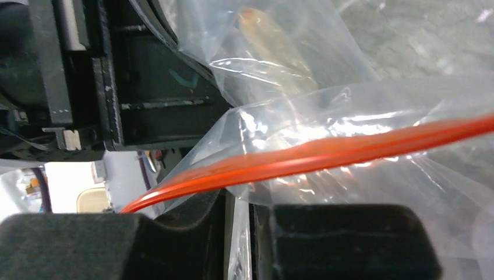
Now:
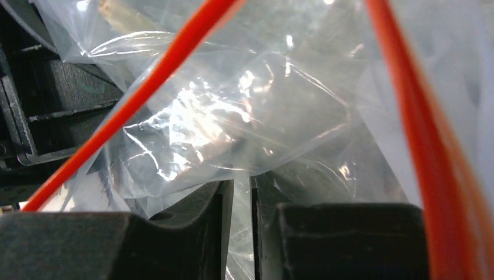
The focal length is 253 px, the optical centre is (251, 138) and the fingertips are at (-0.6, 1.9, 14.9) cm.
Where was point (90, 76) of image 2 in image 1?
[185, 67]
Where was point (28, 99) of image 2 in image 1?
[120, 82]
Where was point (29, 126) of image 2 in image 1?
[120, 114]
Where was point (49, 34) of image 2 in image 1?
[161, 19]
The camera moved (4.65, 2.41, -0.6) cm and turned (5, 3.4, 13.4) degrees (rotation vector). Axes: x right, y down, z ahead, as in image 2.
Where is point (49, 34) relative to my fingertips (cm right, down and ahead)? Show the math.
In image 1: (161, 19)
Lens distortion: small
With the camera's turn undone = (161, 19) rotated by (-5, -3.4, -13.4) degrees = (124, 67)
Parallax in x = 124 - 49 = 75 px
Pixels from centre = 124 - 251 = -127 px
Depth = (focal length * move right - pixels from centre * move ahead) / parallax = (253 * 4.65 - (-127) * (-0.6)) / 75 = (1176.45 - 76.2) / 75 = 1100.25 / 75 = 14.7 cm
Right of the camera ≈ -11.9 cm
Down from the camera ≈ -6.1 cm
From the fingertips = (right, down, depth) - fingertips = (-11.9, -6.1, 14.7) - (-0.6, 1.9, 14.9) = (-11.3, -8.0, -0.2) cm
If I closed now, would that point be between the fingertips? no
